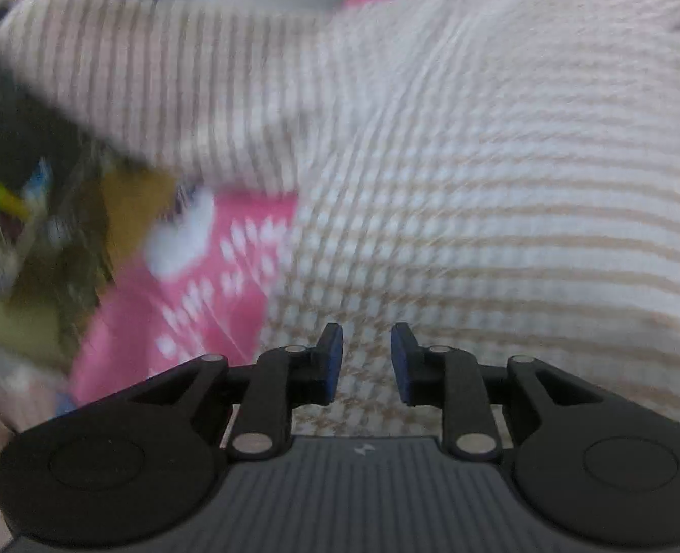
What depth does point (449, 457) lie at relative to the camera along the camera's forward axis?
0.058 metres

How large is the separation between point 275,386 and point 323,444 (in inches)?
0.86

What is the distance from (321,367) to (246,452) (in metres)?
0.041

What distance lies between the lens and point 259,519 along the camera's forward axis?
0.043 m

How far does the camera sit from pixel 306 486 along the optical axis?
0.050m

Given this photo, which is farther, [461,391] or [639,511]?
[461,391]

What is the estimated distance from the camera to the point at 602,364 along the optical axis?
0.118 m

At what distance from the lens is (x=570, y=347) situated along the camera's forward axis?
0.426 feet

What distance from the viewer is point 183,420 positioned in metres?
0.065

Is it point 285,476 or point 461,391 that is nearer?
point 285,476

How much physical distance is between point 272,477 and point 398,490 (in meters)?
0.019

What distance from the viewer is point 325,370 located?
3.82 inches

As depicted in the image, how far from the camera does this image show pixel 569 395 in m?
0.072

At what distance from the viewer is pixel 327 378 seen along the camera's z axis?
0.312 ft

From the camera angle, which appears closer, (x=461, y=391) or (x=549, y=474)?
(x=549, y=474)

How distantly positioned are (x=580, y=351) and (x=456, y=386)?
0.084 metres

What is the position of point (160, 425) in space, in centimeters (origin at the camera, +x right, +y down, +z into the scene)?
(-3.5, 2.8, 6.2)

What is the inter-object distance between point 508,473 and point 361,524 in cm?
2.6

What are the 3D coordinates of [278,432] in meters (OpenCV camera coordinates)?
(-0.011, 0.028, 0.064)

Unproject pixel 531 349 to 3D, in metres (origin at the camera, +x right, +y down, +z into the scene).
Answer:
(0.079, 0.030, 0.141)
